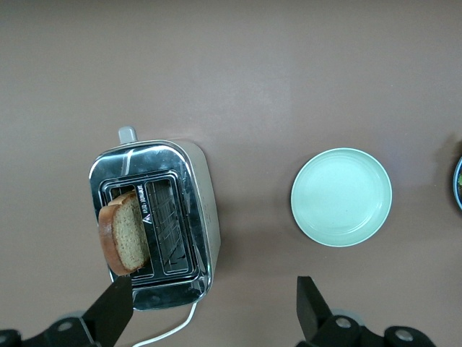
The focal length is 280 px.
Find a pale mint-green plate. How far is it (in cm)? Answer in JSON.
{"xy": [341, 199], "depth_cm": 56.4}
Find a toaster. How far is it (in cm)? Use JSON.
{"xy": [167, 173], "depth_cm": 39.1}
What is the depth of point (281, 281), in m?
0.596
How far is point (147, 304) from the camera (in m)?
0.413
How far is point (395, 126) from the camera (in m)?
0.550
